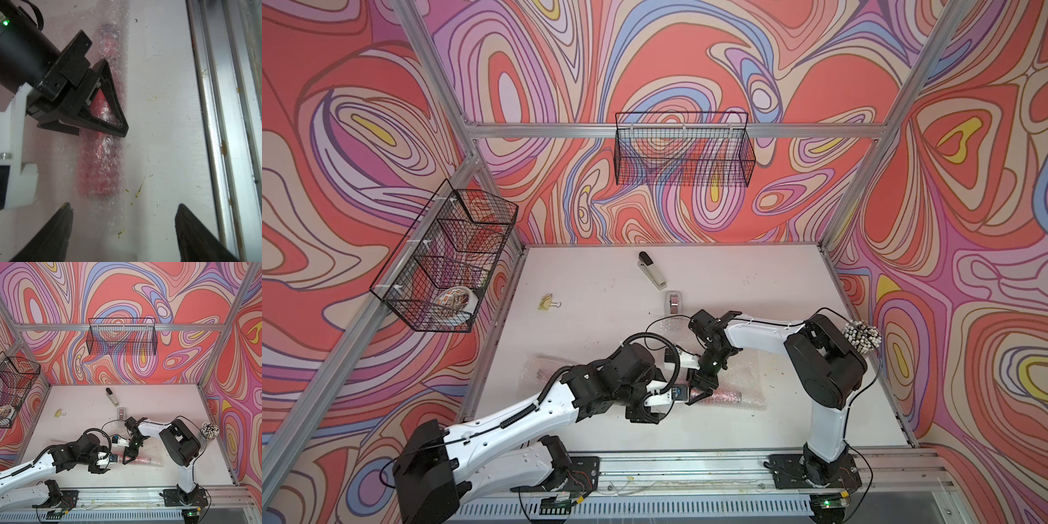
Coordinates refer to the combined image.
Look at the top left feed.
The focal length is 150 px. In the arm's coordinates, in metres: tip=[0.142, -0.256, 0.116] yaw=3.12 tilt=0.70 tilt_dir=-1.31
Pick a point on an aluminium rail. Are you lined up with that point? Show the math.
Aluminium rail: at (229, 135)
Where the gripper would land if lowered straight down: (140, 184)
Offset right in the image ≈ 0.114 m
Offset up in the image ≈ 0.057 m
Image right, in the arm's axes = (cos(yaw), sin(yaw)) = (cos(3.12), sin(3.12)) = (-1.000, 0.022)
Image up, in the arm's axes = (-sin(yaw), cos(yaw)) = (-0.022, -1.000)
Move = offset right × image right + offset up × image up = 0.114 × (-1.000, 0.022) + 0.057 × (-0.022, -1.000) = (-0.115, -0.054) m
Goal = tip + move = (0.142, -0.256) + (-0.115, -0.054) = (0.027, -0.310) m
Distance to move = √((-0.115)² + (-0.054)²) = 0.127 m
Lined up (within 0.02 m)? 0.127 ≥ 0.02, so no
